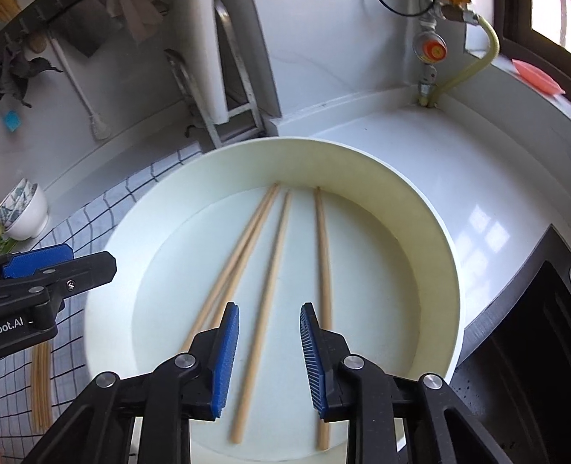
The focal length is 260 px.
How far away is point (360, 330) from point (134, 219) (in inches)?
8.89

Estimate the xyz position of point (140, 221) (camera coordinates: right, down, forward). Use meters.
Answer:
(-0.143, -0.013, 0.233)

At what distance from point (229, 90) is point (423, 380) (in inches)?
16.93

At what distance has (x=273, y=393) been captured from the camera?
0.164 m

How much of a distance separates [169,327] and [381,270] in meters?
0.191

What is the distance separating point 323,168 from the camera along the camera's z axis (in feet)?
0.827

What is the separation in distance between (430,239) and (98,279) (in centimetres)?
22.1

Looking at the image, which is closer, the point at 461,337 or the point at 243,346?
the point at 461,337

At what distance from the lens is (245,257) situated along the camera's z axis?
0.232 metres

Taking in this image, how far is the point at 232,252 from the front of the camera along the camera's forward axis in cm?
24.3

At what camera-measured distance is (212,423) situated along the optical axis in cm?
15.2

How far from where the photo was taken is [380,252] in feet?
0.723

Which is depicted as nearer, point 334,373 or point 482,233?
point 334,373

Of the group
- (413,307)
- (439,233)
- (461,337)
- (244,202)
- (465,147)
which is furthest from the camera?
(465,147)

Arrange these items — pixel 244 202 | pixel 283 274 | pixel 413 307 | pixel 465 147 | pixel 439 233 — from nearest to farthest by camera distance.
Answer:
pixel 439 233 < pixel 413 307 < pixel 283 274 < pixel 244 202 < pixel 465 147

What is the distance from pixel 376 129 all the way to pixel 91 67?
0.533 meters

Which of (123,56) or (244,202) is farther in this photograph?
(123,56)

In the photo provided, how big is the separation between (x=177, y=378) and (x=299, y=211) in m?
0.211

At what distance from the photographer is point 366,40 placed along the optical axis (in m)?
0.303

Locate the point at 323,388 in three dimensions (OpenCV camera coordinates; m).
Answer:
(0.012, 0.046, 0.067)

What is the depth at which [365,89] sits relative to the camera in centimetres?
36.9

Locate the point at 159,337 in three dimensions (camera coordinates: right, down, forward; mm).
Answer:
(-111, 92, 200)

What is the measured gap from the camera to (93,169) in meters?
0.465
